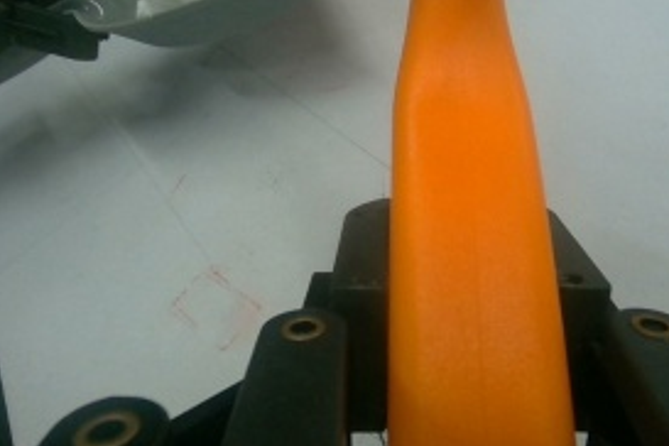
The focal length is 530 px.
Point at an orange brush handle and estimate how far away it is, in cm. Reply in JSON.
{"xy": [481, 403], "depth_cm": 6.7}
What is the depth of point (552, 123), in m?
0.241
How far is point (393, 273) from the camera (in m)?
0.079
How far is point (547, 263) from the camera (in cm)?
7.7
